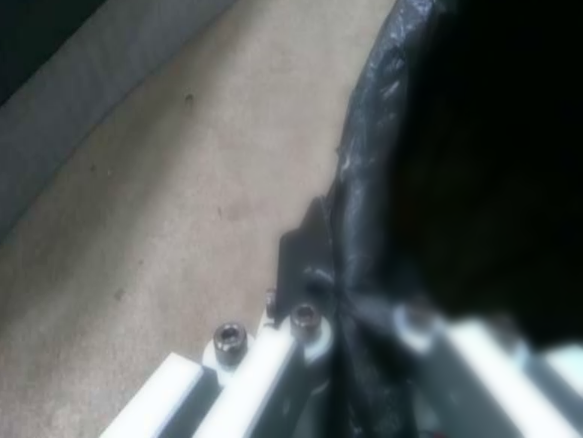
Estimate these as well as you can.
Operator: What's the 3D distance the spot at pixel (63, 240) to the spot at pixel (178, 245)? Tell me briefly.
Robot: Roughly 9 inches in a straight line.
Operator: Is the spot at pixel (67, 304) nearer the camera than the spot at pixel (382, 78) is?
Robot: No
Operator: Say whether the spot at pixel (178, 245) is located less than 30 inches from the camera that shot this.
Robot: Yes
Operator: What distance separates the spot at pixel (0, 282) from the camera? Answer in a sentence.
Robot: It's about 23 inches away.
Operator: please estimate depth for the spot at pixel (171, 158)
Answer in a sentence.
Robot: The spot at pixel (171, 158) sits about 26 inches away.
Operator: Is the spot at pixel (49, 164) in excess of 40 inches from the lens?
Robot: No
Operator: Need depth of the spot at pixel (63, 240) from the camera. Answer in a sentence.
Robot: Its depth is about 24 inches.
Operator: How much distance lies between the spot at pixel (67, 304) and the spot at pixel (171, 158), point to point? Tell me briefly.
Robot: approx 10 inches
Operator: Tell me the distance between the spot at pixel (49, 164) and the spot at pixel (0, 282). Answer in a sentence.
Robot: They're about 7 inches apart.
